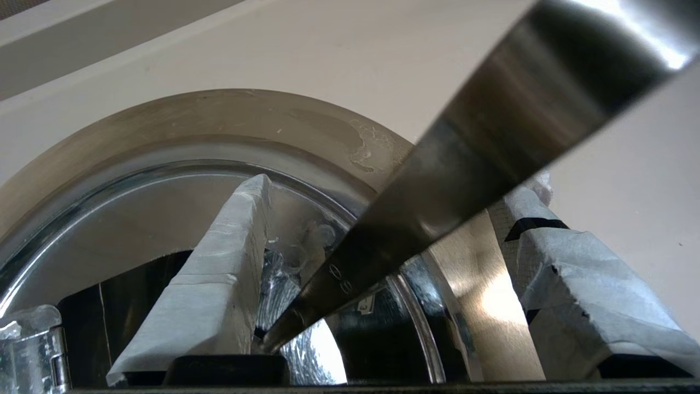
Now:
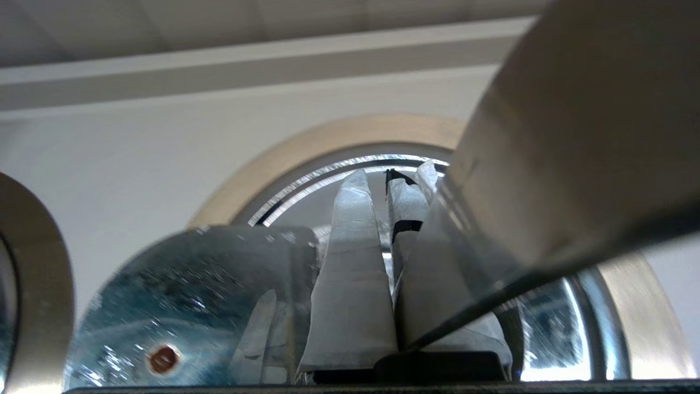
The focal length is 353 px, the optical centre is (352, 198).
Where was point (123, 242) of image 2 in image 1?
out of view
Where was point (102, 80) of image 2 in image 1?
out of view
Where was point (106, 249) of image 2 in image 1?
out of view
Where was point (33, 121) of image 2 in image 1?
out of view
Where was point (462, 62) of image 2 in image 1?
out of view
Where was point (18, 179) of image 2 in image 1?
out of view
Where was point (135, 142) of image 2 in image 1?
out of view
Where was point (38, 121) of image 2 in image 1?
out of view
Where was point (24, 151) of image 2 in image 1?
out of view
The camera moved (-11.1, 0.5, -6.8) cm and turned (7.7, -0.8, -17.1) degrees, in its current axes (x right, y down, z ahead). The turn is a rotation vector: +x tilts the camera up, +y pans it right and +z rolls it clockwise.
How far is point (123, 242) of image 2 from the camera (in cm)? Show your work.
Match in image 1: out of view, so can't triangulate
Estimated depth ~ 21.9 cm
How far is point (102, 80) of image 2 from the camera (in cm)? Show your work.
Match in image 1: out of view, so can't triangulate
Estimated depth ~ 23.3 cm
